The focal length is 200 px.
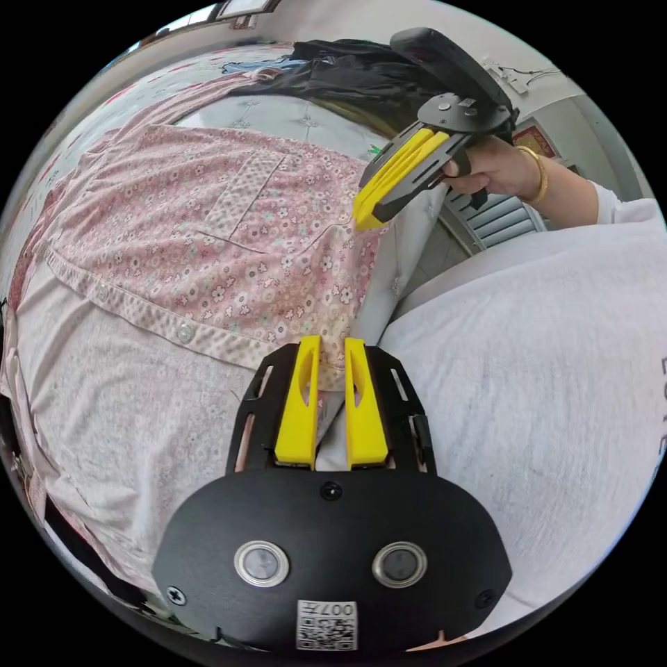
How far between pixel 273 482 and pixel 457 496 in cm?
5.6

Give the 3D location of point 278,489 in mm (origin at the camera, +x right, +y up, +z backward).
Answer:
(-17, -42, -45)

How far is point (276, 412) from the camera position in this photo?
0.07 m

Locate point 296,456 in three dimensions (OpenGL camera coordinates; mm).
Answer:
(-14, -40, -61)

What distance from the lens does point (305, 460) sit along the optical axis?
60mm

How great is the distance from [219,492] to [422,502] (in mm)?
60

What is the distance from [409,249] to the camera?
318 millimetres

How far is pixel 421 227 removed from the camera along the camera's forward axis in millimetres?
334

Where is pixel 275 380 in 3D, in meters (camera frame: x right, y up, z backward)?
(-0.029, -0.019, -0.089)

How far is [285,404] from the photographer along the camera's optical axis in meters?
0.08

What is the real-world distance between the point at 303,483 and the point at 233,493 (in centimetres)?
2.2

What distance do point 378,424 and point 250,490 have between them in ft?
0.17

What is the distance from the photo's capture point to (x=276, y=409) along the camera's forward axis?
0.07 meters

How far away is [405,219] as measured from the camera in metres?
0.31

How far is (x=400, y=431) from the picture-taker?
0.07 m

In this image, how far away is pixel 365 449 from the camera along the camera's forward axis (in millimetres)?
64

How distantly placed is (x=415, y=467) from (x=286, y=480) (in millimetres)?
44
